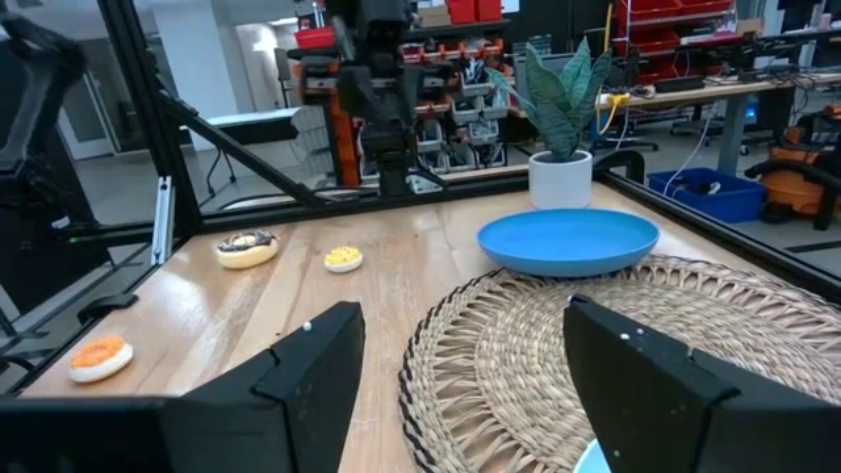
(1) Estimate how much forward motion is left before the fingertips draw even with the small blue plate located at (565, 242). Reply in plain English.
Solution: Projected onto the approach axis, the distance from the fingertips to the small blue plate located at (565, 242) comes to 38.6 cm.
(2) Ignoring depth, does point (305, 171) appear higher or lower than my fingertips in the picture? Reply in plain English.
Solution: Point (305, 171) is higher in the picture.
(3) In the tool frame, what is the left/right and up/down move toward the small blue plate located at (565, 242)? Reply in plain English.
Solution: Aligning the claw with the small blue plate located at (565, 242) in the gripper frame takes 16.1 cm right and 12.9 cm down.
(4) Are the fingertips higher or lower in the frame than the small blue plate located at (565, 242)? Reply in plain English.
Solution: The fingertips are lower in the frame.
